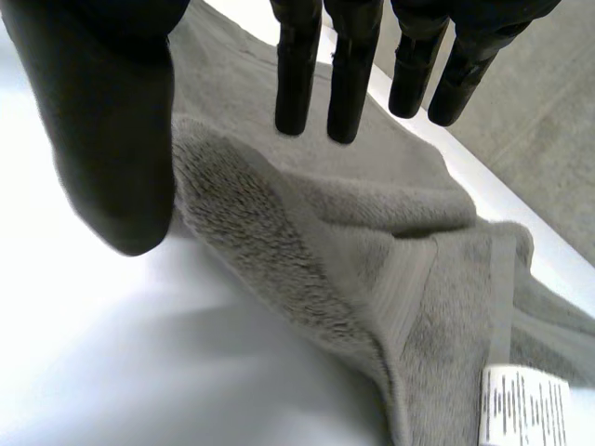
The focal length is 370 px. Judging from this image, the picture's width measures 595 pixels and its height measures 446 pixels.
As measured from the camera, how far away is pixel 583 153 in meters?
0.56

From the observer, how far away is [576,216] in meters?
0.57

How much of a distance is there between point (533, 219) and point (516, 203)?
35 mm

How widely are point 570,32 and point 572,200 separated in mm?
268

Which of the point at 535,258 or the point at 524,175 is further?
the point at 524,175

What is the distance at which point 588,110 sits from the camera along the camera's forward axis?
0.56 m

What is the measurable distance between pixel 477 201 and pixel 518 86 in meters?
0.26

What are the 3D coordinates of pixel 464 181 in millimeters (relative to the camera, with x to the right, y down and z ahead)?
(258, -58, 555)

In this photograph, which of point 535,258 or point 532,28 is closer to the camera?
point 535,258

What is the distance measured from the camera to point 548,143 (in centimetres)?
60.1

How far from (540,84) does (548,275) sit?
34.9 cm

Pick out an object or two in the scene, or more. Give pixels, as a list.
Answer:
- white printed label (525, 404)

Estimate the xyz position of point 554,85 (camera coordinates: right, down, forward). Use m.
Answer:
(0.426, -0.221, 0.594)

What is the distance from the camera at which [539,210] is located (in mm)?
610

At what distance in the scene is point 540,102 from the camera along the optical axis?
60.9 centimetres

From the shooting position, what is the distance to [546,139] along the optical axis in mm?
603

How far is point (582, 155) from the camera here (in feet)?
1.85
